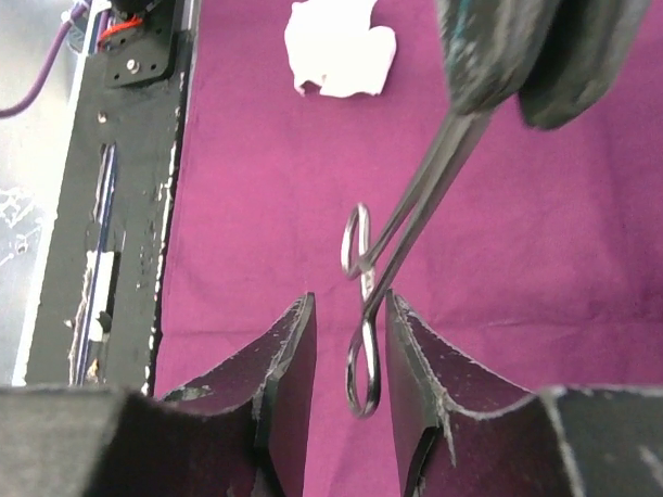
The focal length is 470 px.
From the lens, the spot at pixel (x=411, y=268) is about 11 inches away.
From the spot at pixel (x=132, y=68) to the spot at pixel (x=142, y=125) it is 2 inches.
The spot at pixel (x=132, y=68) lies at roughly 17 inches from the camera.
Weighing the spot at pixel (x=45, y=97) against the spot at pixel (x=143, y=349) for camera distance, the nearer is the spot at pixel (x=143, y=349).
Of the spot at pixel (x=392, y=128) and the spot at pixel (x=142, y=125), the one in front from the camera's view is the spot at pixel (x=392, y=128).
